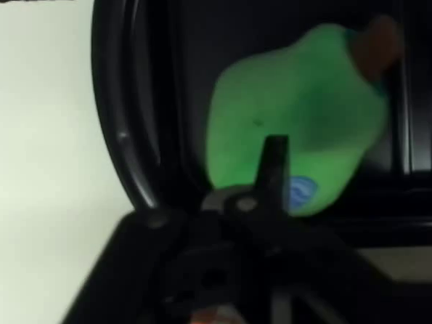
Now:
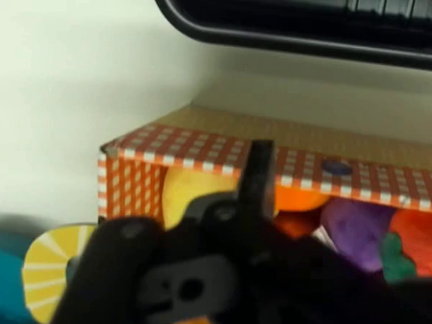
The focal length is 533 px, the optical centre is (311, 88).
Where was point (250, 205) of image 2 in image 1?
on the gripper
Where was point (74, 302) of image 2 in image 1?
on the gripper
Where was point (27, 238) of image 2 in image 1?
out of view
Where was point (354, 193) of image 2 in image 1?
out of view
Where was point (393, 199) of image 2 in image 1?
out of view
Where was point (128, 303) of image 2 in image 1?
on the gripper
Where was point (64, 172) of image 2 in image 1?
out of view
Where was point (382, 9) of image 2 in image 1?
out of view
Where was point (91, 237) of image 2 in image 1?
on the gripper
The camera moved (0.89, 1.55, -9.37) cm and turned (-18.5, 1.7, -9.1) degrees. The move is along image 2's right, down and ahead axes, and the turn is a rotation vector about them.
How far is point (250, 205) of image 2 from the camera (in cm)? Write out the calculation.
Same point in image 1: it moves with the camera, so can't triangulate
Estimated depth ≈ 12.2 cm
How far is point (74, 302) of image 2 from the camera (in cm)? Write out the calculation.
Same point in image 1: it moves with the camera, so can't triangulate
Estimated depth ≈ 8.9 cm
